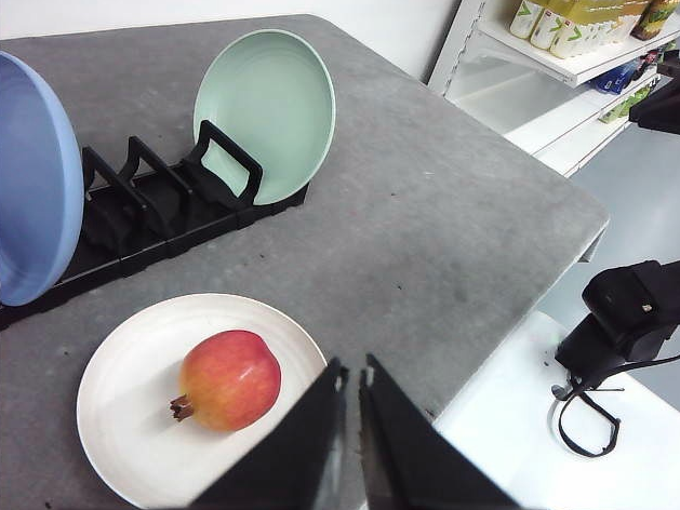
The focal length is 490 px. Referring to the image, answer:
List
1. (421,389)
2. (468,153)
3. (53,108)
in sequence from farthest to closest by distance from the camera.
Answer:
(468,153), (421,389), (53,108)

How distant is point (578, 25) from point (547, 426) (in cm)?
139.0

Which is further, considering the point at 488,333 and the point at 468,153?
the point at 468,153

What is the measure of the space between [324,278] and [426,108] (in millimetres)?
546

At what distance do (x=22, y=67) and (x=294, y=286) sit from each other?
31.1cm

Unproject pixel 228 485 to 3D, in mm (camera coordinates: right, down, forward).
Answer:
(-16, 34, 73)

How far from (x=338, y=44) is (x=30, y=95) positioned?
2.624 feet

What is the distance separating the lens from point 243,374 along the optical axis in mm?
379

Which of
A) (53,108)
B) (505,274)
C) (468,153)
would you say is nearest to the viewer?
(53,108)

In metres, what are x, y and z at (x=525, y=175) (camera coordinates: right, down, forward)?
(0.339, -0.145, 0.889)

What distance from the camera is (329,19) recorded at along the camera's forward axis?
1246 millimetres

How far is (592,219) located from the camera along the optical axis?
2.762 feet

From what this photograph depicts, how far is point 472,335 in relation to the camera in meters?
0.57

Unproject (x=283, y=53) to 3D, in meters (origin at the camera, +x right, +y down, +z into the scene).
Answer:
(-0.066, -0.236, 0.578)

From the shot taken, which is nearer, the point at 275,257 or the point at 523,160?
the point at 275,257

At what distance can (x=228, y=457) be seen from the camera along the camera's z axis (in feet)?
1.30

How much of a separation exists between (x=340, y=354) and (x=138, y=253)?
0.22 meters

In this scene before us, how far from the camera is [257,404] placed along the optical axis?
0.39 m

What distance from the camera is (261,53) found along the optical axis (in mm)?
591

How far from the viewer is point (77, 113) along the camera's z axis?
65.1cm

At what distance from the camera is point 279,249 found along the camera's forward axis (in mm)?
583

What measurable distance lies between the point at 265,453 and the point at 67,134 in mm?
348

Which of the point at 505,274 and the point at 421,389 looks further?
the point at 505,274
